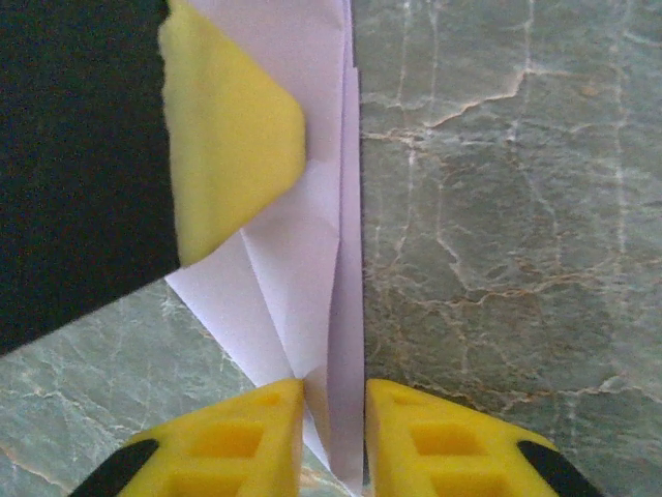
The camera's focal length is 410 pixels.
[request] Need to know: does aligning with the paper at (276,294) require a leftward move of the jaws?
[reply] Yep.
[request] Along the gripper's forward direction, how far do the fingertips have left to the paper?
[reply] Roughly 1.3 centimeters.
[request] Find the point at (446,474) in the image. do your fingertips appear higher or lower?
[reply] Higher.
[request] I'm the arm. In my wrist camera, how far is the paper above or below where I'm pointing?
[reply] 2.0 centimeters up.
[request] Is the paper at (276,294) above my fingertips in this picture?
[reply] Yep.
